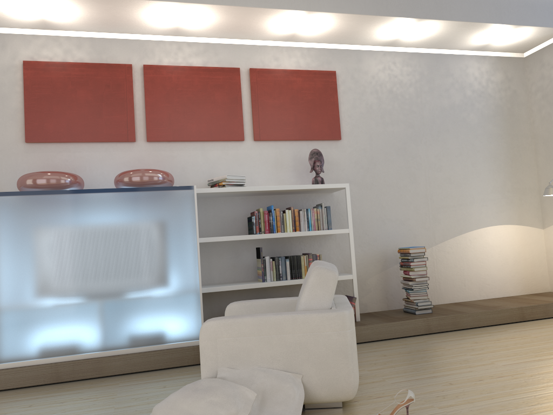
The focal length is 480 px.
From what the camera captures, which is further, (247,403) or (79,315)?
(79,315)

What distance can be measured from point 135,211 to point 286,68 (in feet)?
7.84

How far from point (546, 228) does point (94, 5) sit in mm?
5691

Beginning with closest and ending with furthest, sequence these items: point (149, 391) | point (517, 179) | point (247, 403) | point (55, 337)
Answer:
point (247, 403) < point (149, 391) < point (55, 337) < point (517, 179)

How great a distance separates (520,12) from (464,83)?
0.95 metres

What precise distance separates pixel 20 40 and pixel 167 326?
309 cm

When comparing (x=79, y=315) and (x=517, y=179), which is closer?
(x=79, y=315)

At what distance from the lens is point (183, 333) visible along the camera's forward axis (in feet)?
13.5

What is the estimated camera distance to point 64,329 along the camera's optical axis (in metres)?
3.89

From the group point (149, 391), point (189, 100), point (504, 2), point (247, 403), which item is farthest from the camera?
point (504, 2)

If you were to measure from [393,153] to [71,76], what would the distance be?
3555 millimetres

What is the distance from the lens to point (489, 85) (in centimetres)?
604

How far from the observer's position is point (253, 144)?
515cm

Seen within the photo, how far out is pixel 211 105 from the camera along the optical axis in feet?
16.5

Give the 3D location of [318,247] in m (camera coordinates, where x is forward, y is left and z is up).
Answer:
(5.24, -0.46, -0.44)

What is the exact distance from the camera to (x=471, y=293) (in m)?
5.69

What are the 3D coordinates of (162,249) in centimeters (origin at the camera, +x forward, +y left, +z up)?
(415, 99, -36)

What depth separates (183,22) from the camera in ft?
15.6

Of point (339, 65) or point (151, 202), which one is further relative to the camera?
point (339, 65)

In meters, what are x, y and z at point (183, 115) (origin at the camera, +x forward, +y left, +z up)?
(4.94, 0.96, 0.95)

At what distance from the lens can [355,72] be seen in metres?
5.56

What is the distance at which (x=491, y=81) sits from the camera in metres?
6.05

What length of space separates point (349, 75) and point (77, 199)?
328cm
